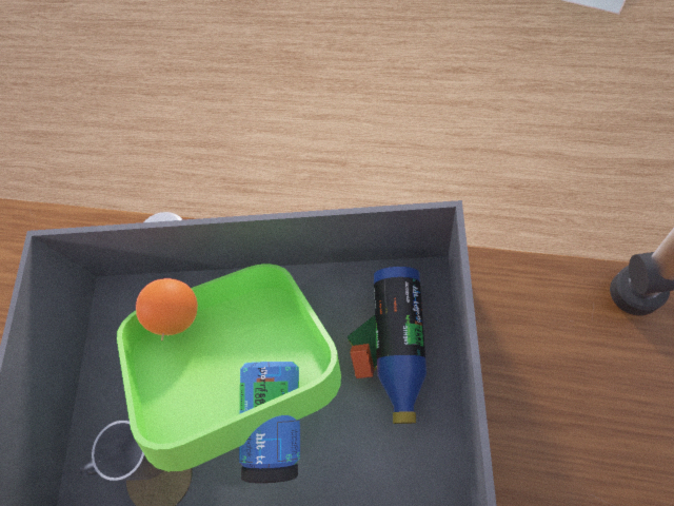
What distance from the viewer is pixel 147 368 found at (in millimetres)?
693

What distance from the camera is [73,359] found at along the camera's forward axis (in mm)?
820

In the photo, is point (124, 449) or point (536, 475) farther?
point (124, 449)

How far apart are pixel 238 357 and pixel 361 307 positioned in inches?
8.47

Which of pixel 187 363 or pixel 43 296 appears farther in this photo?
pixel 43 296

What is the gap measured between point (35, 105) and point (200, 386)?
2.125 metres

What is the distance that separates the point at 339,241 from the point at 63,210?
21.08 inches

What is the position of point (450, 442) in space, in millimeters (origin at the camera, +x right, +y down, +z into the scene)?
(154, 258, 726)

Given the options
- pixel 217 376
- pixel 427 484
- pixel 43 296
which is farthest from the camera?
pixel 43 296

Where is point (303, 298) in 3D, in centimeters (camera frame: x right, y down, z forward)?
(-4.4, 6.1, 70.3)

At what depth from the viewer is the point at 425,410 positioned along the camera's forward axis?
0.746 metres

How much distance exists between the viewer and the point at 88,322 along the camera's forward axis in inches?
34.14

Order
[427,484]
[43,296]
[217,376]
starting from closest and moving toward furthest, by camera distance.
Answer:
[217,376], [427,484], [43,296]

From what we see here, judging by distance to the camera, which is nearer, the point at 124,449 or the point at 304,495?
the point at 304,495

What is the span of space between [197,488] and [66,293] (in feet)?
1.155

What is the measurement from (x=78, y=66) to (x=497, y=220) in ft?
6.215

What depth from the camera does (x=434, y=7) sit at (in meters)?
2.190

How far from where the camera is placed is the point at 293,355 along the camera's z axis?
67.9 centimetres

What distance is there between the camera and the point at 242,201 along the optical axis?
195.9cm

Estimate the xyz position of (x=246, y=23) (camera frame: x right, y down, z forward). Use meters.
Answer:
(-0.388, -0.988, 2.297)

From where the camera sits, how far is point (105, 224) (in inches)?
36.96

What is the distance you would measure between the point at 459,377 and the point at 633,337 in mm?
249

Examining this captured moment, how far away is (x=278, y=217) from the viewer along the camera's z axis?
70.3 cm
